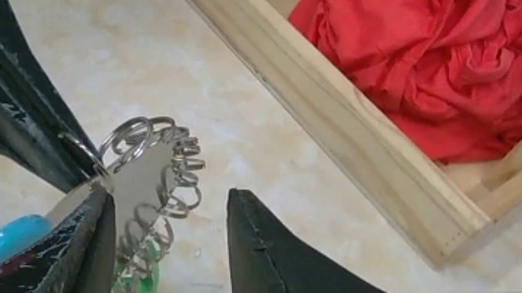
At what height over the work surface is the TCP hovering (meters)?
0.188

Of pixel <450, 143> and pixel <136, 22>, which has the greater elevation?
pixel <450, 143>

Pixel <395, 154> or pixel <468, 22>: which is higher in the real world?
pixel <468, 22>

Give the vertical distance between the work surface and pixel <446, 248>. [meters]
0.023

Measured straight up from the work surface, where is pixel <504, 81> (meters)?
0.070

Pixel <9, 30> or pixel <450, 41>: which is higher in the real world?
pixel <9, 30>

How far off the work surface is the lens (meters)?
0.310

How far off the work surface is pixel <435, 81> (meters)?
0.059

